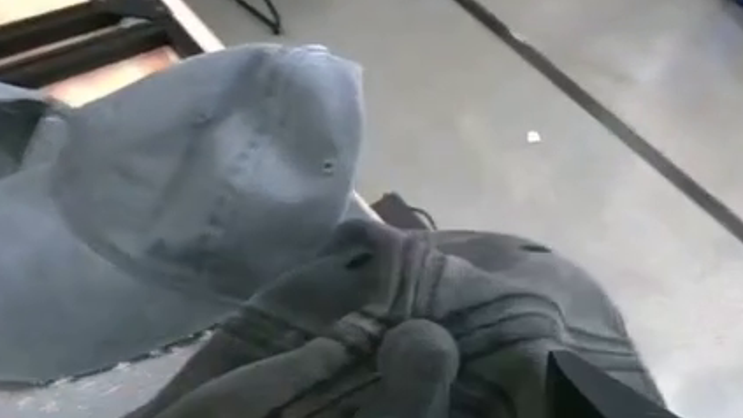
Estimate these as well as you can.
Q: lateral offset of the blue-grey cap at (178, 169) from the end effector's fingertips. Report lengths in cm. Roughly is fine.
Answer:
Left: 12 cm.
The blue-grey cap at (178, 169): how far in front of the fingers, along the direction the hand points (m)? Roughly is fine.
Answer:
0.14 m.
